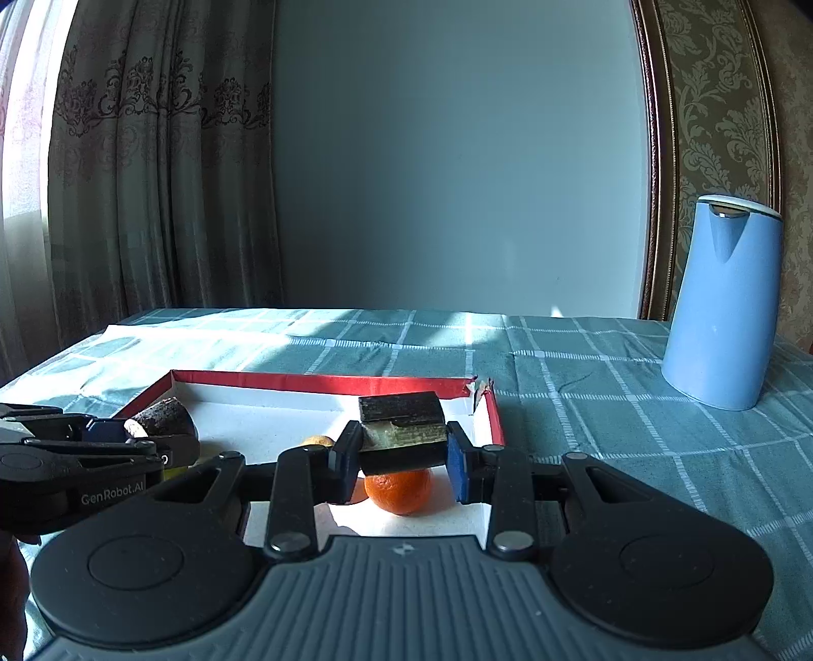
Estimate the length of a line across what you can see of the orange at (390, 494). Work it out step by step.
Actual size ≈ 3.9 cm
Edge pixels: (368, 497), (431, 490)
Size in pixels = √((431 − 368)² + (497 − 490)²) = 63 px
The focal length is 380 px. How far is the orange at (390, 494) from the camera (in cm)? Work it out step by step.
Distance from the camera = focal length × actual size ÷ size in pixels = 380 × 3.9 ÷ 63 = 23.5 cm
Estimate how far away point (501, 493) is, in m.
0.07
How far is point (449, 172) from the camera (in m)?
1.02
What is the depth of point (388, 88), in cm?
100.2
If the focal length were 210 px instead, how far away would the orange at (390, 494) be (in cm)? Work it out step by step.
Distance from the camera = focal length × actual size ÷ size in pixels = 210 × 3.9 ÷ 63 = 13.0 cm
